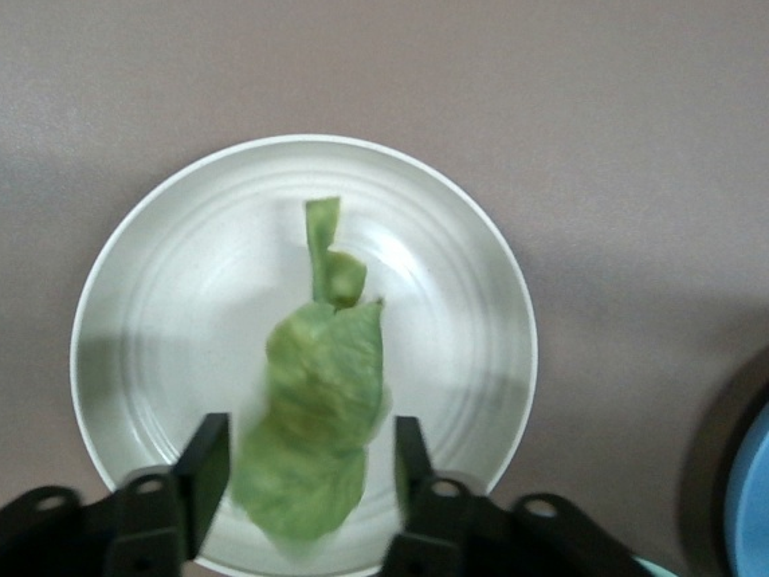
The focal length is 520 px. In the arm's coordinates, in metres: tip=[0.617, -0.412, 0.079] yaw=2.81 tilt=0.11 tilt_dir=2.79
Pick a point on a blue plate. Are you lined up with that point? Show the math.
Blue plate: at (746, 499)
Where the gripper would land: (311, 457)
Offset right in the image ≈ 0.214 m
Offset up in the image ≈ -0.066 m
Image right, in the arm's axes = (cos(yaw), sin(yaw)) = (cos(2.81), sin(2.81)) = (-0.946, 0.326)
Image up, in the arm's axes = (-sin(yaw), cos(yaw)) = (-0.326, -0.946)
Move = offset right × image right + offset up × image up = 0.214 × (-0.946, 0.326) + (-0.066) × (-0.326, -0.946) = (-0.181, 0.132) m
Goal = tip + move = (0.617, -0.412) + (-0.181, 0.132) = (0.436, -0.280) m
Distance to move = √((-0.181)² + 0.132²) = 0.224 m
Lined up (within 0.02 m)? 0.224 ≥ 0.02, so no
